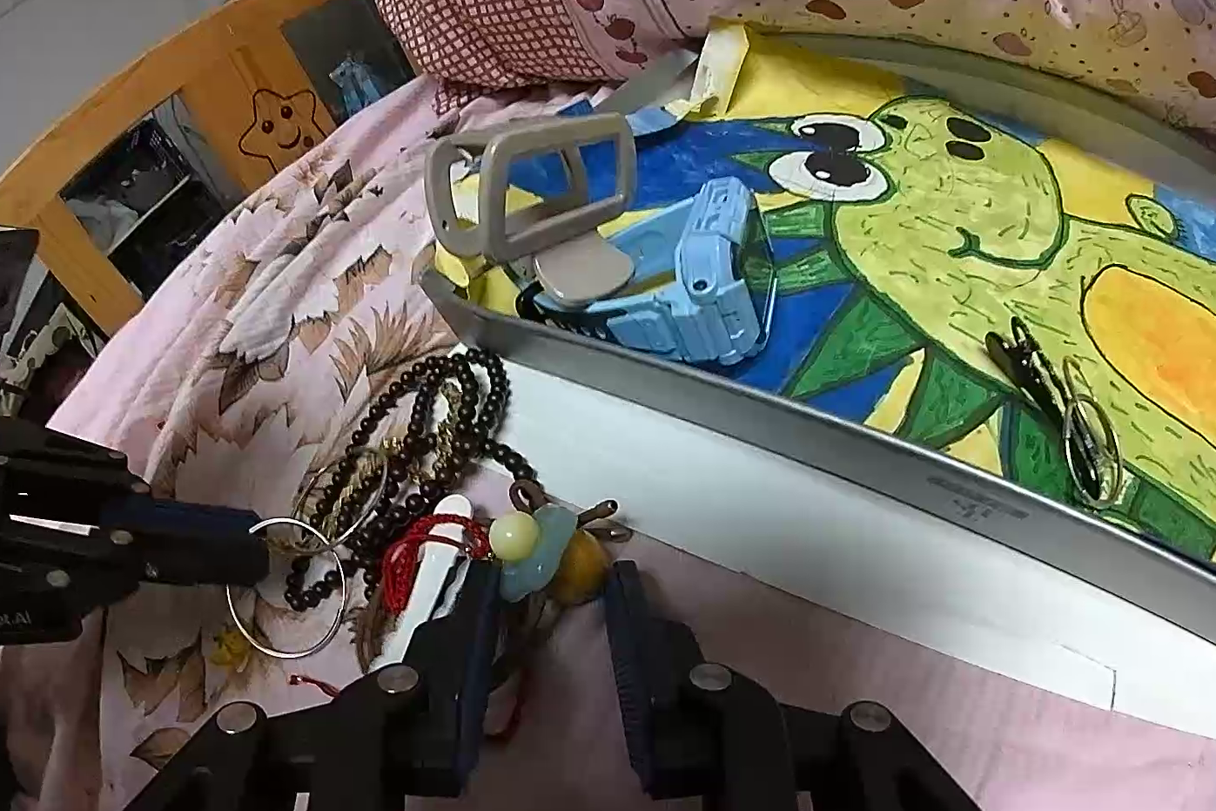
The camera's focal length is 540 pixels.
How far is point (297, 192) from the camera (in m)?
0.35
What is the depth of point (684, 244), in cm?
12.4
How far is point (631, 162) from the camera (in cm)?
14.5
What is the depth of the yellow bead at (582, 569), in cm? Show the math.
Physical size ≈ 1.7 cm
Edges: (565, 605), (597, 541)
Apparent size = √((597 - 565)² + (605 - 541)²) = 72 px
Depth = focal length × physical size / apparent size = 540 × 1.7 / 72 = 12.8 cm
